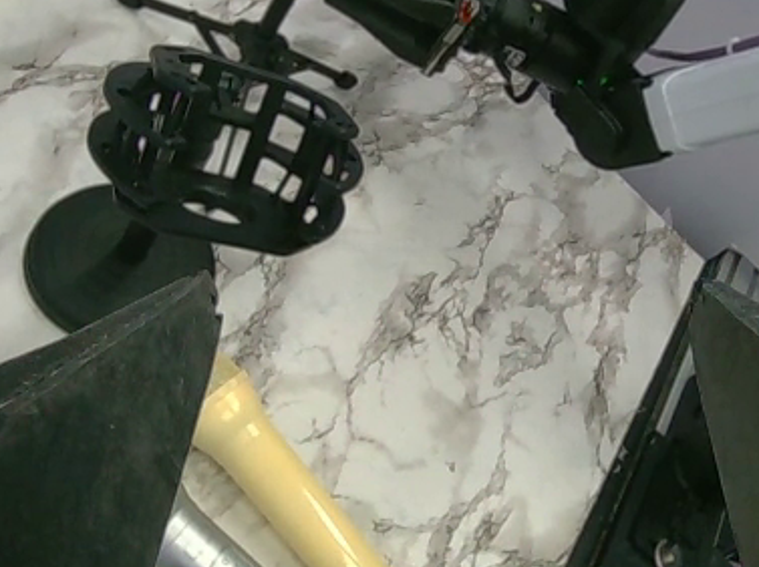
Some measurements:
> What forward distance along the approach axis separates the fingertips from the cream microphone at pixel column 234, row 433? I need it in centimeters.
The cream microphone at pixel column 234, row 433 is 9.8 cm ahead.
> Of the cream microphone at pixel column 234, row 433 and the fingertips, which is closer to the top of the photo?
The fingertips are closer to the top edge than the cream microphone at pixel column 234, row 433.
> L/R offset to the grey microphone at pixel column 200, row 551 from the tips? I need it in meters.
0.137 m to the left, more or less.
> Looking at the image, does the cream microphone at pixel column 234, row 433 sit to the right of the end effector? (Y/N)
N
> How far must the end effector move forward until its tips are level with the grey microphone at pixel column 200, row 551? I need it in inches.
Still 1.4 in.
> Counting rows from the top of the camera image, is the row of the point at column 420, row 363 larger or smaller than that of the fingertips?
The row number is larger for the point at column 420, row 363.
